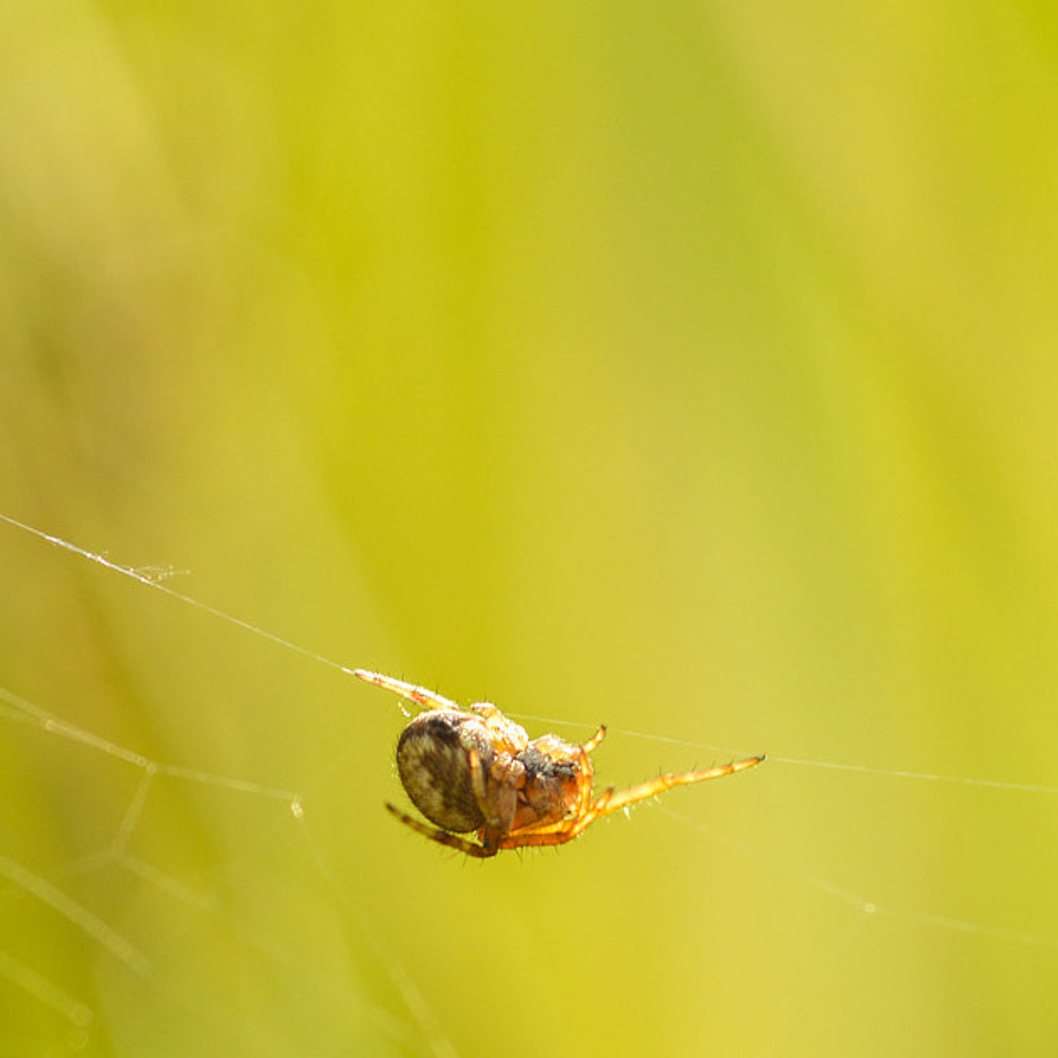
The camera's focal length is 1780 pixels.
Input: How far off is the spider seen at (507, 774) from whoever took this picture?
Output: The range from the camera to the spider seen at (507, 774) is 4.8 centimetres.
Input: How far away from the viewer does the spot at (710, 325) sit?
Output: The distance from the camera to the spot at (710, 325) comes out to 4.5 centimetres.
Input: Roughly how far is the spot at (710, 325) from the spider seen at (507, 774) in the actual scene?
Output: The distance separating the spot at (710, 325) and the spider seen at (507, 774) is roughly 1.3 centimetres.
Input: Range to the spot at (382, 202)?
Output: The estimated depth of the spot at (382, 202) from the camera is 4.6 centimetres.
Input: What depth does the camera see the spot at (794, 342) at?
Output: The spot at (794, 342) is at a depth of 4.4 centimetres.
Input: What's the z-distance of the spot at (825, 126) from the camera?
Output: The range from the camera to the spot at (825, 126) is 4.5 centimetres.
